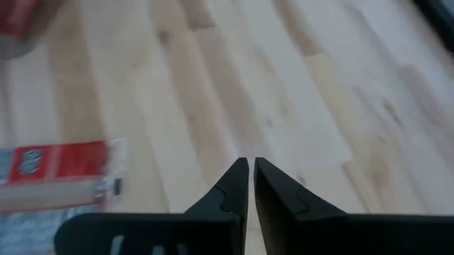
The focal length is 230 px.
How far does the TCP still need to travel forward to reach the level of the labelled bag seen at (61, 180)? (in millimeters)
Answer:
Roughly 97 mm
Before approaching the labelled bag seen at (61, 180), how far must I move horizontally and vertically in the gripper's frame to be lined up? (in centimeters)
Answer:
Left by 17.6 cm, down by 7.1 cm
